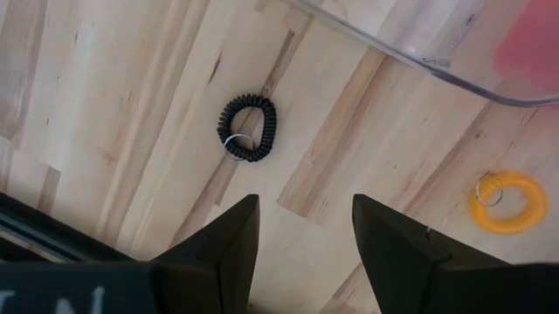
Lining up the fingers on the black coiled keychain at (247, 100) means moving them 36 mm to the left and 25 mm up.
The separation between the fingertips and the orange spring keychain at (507, 180) measures 188 mm.
The black coiled keychain at (247, 100) has a depth from the camera of 211 mm.
